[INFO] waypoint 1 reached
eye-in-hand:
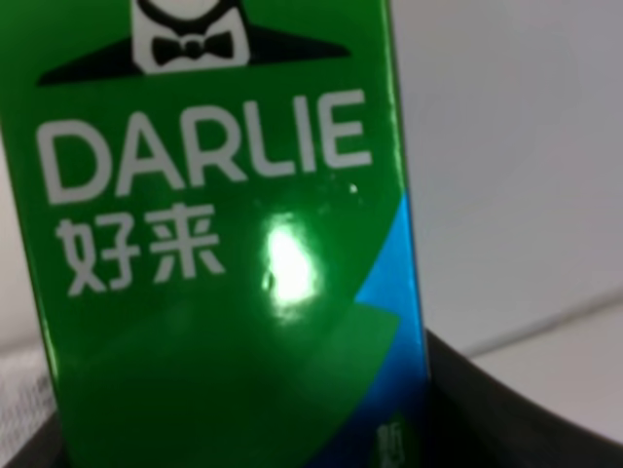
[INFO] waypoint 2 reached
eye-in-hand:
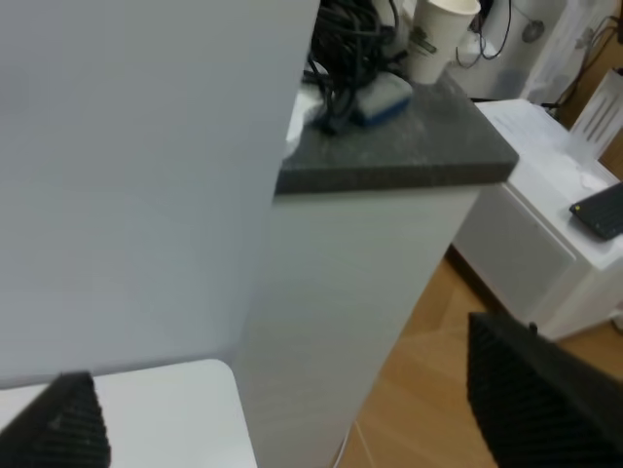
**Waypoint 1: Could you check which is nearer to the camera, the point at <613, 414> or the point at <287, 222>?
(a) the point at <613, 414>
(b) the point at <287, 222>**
b

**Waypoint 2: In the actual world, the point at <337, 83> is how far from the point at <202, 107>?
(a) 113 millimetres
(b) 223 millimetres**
b

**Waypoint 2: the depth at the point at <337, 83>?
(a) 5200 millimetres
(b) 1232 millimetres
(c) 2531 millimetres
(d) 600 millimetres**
d

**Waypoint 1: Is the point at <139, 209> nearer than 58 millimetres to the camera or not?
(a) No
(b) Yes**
a

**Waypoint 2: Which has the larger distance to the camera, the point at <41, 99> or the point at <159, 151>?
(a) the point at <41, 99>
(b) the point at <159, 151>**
b

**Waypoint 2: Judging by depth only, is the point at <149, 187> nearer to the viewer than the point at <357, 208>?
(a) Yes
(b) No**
a

